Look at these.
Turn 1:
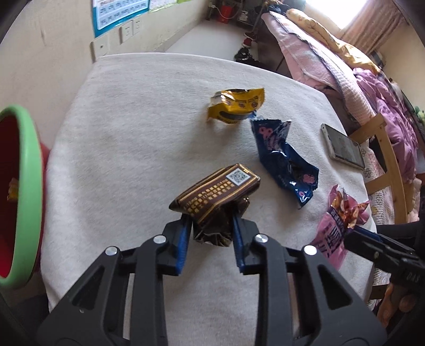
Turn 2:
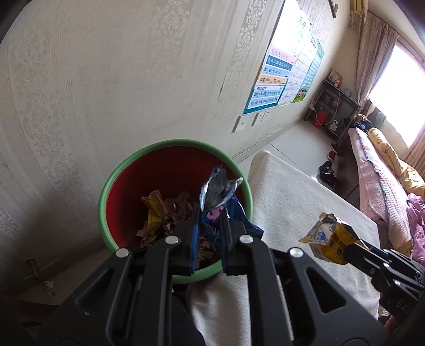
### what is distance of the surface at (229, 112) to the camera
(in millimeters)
588

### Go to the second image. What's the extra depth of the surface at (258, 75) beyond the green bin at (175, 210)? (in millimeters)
174

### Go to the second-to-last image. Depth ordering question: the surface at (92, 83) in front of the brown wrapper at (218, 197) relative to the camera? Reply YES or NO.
NO

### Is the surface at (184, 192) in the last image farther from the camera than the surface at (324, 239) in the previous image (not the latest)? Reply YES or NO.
YES

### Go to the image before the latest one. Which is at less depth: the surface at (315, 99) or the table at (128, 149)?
table at (128, 149)

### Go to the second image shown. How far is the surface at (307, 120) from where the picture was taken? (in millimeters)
2078

